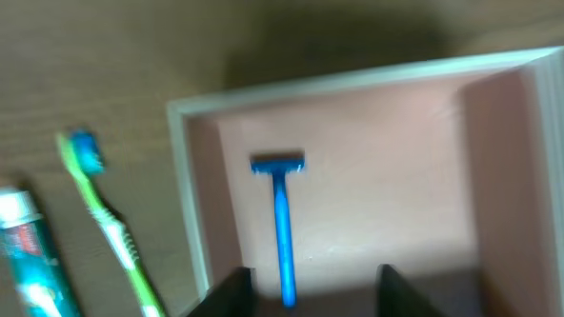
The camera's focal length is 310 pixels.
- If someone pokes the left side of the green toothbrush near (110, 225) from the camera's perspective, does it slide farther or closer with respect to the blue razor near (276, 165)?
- Closer
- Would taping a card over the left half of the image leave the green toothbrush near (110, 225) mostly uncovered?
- No
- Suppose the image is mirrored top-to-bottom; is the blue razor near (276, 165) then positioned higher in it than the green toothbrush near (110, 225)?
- No
